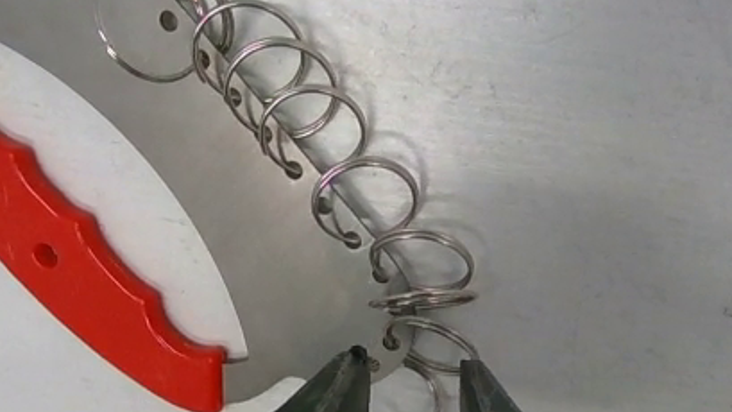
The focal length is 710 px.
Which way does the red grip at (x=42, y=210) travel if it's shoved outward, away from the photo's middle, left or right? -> Left.
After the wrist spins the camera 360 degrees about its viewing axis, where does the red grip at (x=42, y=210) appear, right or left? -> Left.
